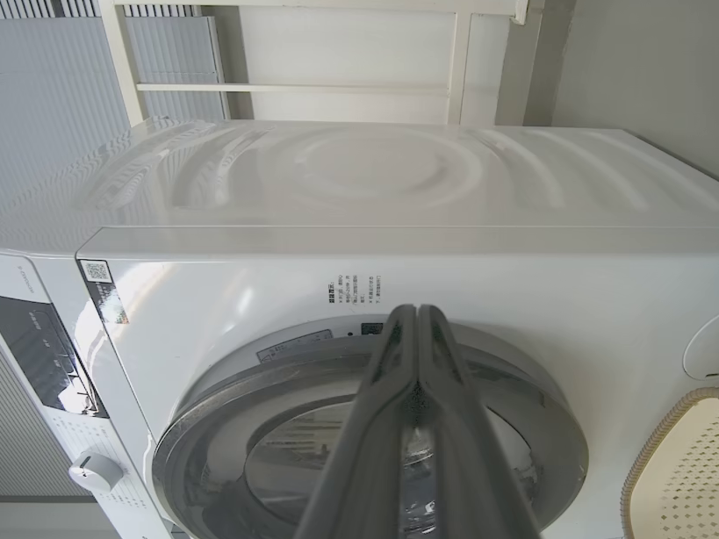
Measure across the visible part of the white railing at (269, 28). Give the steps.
Actual span ≈ 77.5 cm
Opposite edges: (104, 28), (470, 28)
Span in the image = 470 - 104 = 366 px
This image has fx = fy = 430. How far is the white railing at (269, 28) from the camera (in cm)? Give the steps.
Depth = focal length × actual span / span in the image = 430 × 77.5 / 366 = 91.1 cm
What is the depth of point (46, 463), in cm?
140.7
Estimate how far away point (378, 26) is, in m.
1.008
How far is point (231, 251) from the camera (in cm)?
34.4
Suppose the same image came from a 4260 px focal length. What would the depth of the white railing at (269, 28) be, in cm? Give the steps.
Depth = focal length × actual span / span in the image = 4260 × 77.5 / 366 = 902.0 cm
